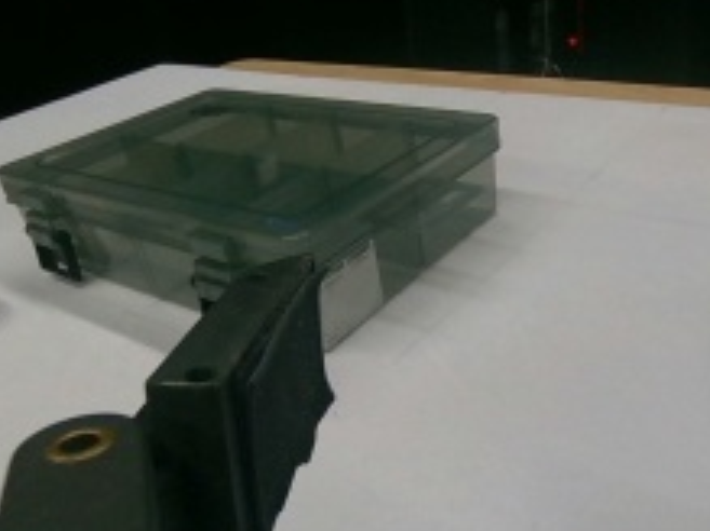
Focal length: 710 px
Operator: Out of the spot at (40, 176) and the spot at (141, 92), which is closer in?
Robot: The spot at (40, 176).
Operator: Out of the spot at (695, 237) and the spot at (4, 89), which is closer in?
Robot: The spot at (695, 237).
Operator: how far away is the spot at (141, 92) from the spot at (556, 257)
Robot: Around 475mm.
